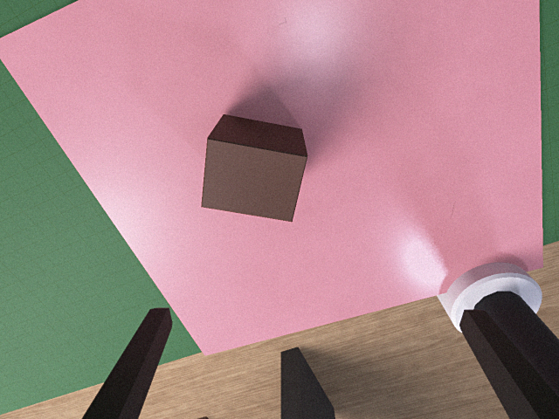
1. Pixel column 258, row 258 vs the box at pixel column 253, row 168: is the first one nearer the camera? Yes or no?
no
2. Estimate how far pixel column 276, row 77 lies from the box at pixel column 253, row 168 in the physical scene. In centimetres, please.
~8.7 centimetres
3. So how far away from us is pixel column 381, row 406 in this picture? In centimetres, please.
~195.5 centimetres
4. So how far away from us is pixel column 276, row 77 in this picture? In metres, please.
~0.265 metres
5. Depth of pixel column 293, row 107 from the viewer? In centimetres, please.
~27.6 centimetres
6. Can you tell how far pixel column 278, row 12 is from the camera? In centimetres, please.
~24.5 centimetres
